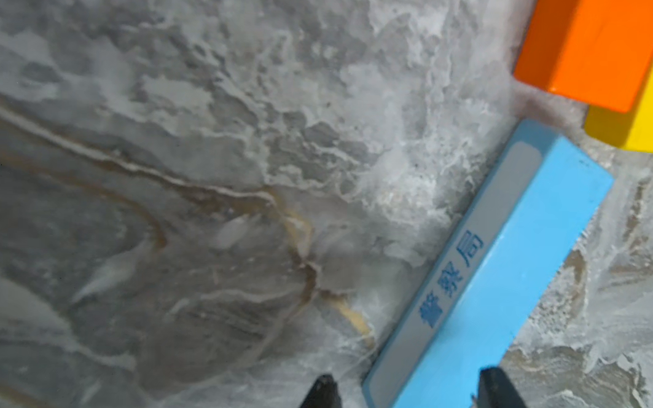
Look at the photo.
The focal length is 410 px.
distance camera the surface at (646,363)
(Unit: centimeters) Roughly is fine. Number only.
18
How far does the surface at (2,246) lie from the point of view of this shot? (Unit: centimeters) Roughly is fine. Number only.
8
How far away from the viewer does the surface at (256,375) sit? (Unit: centimeters) Roughly is fine. Number only.
11
Estimate the distance from the camera to the surface at (489,243). (Unit: centimeters) Roughly is fine. Number only.
10
Report the point-to-point distance between the surface at (450,239) and the surface at (2,246). (Unit: centimeters) Roughly is fine. Number only.
9
Estimate how far from the lens the surface at (241,107) is. (Unit: centimeters) Roughly is fine. Number only.
8
Work out how far the surface at (489,243) is from the surface at (241,107). (Unit: centimeters) Roughly is fine. Number only.
6
What's the straight distance from the surface at (256,375) over to the surface at (646,363)? (Unit: centimeters) Roughly is fine. Number only.
18
